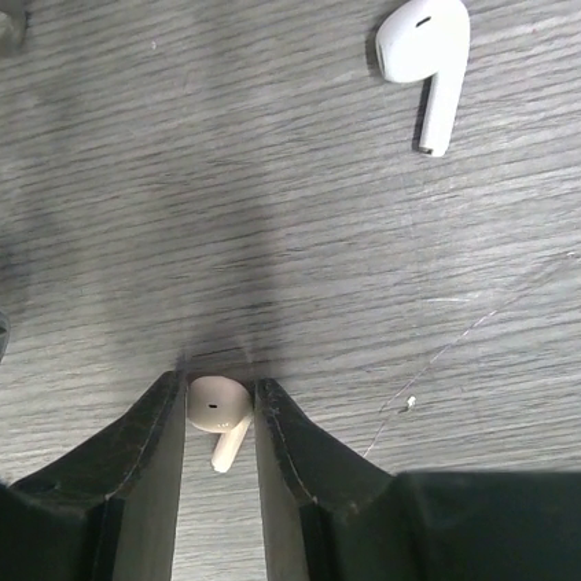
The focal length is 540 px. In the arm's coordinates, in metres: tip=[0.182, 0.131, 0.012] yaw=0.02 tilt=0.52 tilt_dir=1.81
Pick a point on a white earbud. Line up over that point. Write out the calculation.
White earbud: pixel (422, 41)
Going straight down, the gripper lands at: (217, 393)
Gap right in the picture: about 0.042 m
Gap up in the picture: about 0.086 m
Picture right, in the arm's axes = (cos(yaw), sin(yaw)) = (cos(0.02), sin(0.02)) = (1.000, 0.020)
Picture up, in the arm's axes = (-sin(yaw), cos(yaw)) = (-0.020, 1.000)
Move = gap right * picture right + gap up * picture up = 0.042 * (1.000, 0.020) + 0.086 * (-0.020, 1.000) = (0.040, 0.087) m
Target = tip + move = (0.182, 0.131) + (0.040, 0.087) = (0.222, 0.218) m
Distance to move = sqrt(0.040^2 + 0.087^2) = 0.096 m
Lined up before moving (within 0.02 m)? 0.096 >= 0.02, so no
